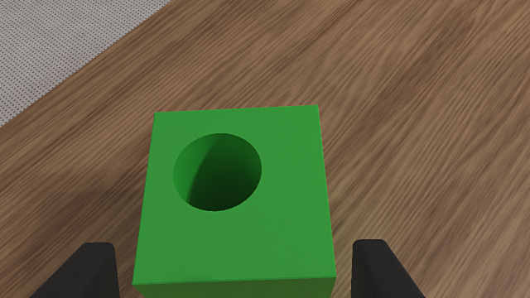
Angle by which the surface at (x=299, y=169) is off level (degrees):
0
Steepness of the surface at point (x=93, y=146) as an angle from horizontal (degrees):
0
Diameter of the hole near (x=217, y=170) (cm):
4
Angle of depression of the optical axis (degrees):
58
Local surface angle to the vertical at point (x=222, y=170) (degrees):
0
